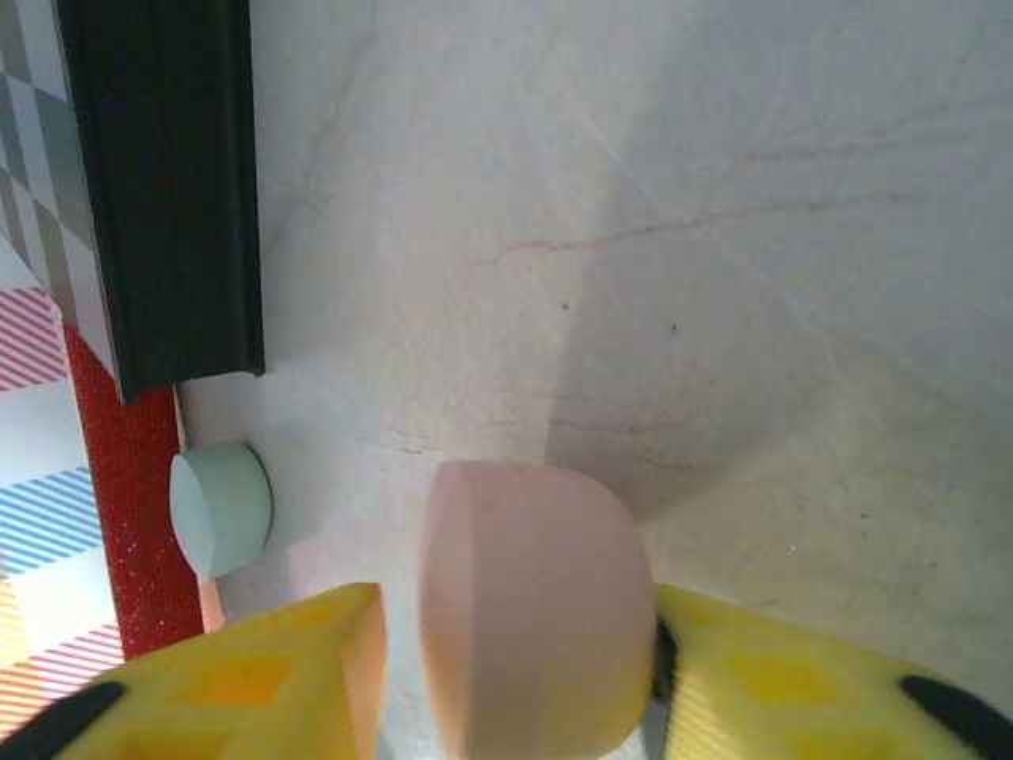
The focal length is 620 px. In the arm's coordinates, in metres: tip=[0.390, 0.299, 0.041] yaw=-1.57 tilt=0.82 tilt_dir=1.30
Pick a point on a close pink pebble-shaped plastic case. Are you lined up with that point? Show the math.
Close pink pebble-shaped plastic case: at (535, 610)
Where the gripper would land if lowered vertically: (509, 616)
Error right in the picture ≈ 0.015 m
Error up in the picture ≈ 0.014 m
Picture right, in the arm's axes = (cos(yaw), sin(yaw)) = (cos(-1.57), sin(-1.57)) = (0.001, -1.000)
Picture up, in the arm's axes = (-sin(yaw), cos(yaw)) = (1.000, 0.001)
Move = error right × picture right + error up × picture up = 0.015 × (0.001, -1.000) + 0.014 × (1.000, 0.001) = (0.014, -0.015) m
Goal = tip + move = (0.390, 0.299) + (0.014, -0.015) = (0.404, 0.284) m
Length of the move = √(0.014² + (-0.015)²) = 0.021 m
Lined up (within 0.02 m)? 0.021 ≥ 0.02, so no
